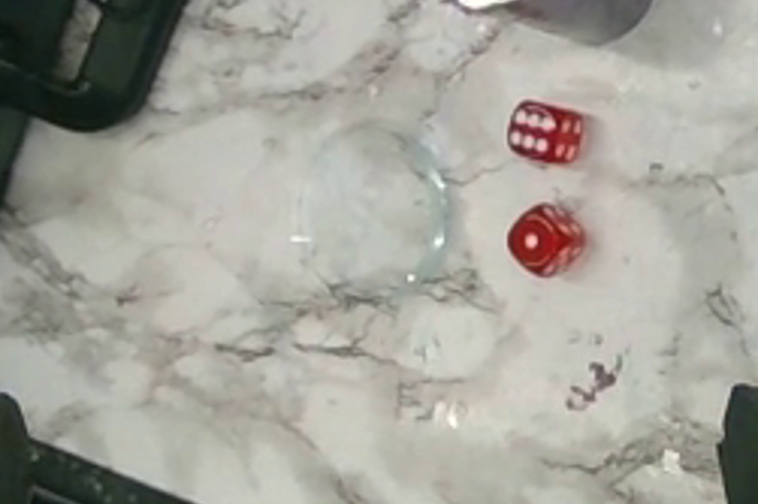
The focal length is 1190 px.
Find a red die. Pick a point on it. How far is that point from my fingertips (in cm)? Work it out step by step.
Where the fingertips would meet: at (373, 423), depth: about 14.9 cm
Red die: at (542, 131), depth: about 36.7 cm
Ahead = object depth - fingertip depth = 36.7 - 14.9 = 21.8 cm
Right of the fingertips: about 4.4 cm
Down from the fingertips: about -6.2 cm
Straight-line distance = sqrt(ahead^2 + right^2 + down^2) = sqrt(21.8^2 + 4.4^2 + (-6.2)^2) = 23.1 cm
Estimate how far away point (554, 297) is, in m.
0.39
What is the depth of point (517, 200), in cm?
39.3
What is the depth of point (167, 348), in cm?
48.9
